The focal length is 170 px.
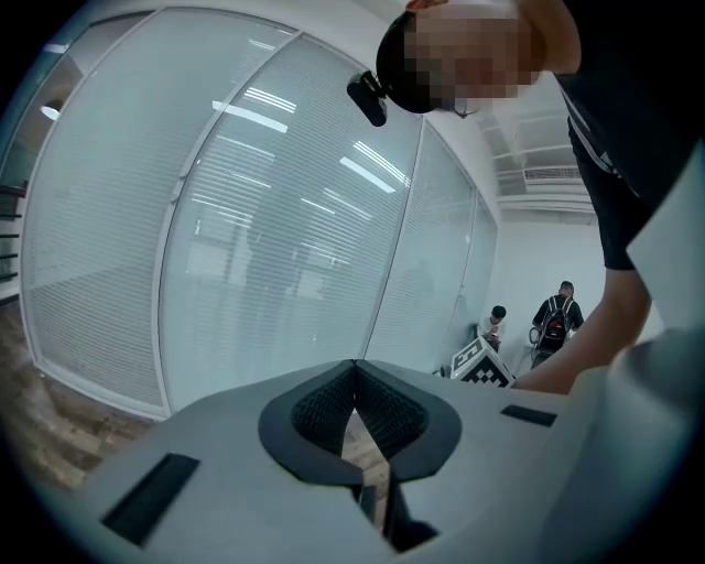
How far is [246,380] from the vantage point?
2.045 ft

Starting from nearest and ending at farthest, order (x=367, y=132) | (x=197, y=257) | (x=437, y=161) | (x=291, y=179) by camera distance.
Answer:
(x=197, y=257), (x=291, y=179), (x=367, y=132), (x=437, y=161)

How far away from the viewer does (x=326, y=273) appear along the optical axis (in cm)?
74.1

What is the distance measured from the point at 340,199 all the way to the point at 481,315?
7.334ft

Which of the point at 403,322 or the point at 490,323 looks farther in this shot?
the point at 490,323

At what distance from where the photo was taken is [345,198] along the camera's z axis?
2.313ft

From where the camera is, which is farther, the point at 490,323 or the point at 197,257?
the point at 490,323

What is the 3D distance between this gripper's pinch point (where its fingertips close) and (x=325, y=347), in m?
0.770

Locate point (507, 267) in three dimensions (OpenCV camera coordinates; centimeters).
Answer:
(200.4, -18.3, 170.8)

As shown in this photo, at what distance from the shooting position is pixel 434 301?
121.1 centimetres

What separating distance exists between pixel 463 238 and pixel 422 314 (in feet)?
2.568

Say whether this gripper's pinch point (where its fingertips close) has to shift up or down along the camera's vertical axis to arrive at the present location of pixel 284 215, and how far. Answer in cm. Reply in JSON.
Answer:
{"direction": "up", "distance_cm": 30.8}

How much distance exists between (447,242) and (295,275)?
1.122 metres

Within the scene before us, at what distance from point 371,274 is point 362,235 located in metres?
0.211

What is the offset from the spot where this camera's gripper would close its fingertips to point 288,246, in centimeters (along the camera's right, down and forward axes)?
(-26.3, -19.2, 52.1)

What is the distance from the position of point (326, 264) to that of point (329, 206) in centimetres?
25.5

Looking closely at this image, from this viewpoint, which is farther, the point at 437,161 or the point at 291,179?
the point at 437,161

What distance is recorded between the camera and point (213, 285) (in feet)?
1.672

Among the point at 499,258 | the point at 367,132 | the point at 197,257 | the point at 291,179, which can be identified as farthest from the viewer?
the point at 499,258

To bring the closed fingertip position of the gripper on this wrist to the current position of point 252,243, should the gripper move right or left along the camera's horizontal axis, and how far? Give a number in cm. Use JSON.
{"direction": "left", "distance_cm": 37.6}

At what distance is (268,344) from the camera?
25.94 inches

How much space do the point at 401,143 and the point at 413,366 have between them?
1.595 m

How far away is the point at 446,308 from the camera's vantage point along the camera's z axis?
1.343 meters

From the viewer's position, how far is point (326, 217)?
68.4 cm

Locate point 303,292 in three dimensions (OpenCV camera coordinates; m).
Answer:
(-0.211, 0.049, 0.703)

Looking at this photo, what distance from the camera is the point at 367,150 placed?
0.695 metres

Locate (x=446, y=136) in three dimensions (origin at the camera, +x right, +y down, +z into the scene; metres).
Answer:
(0.720, -1.112, 0.936)
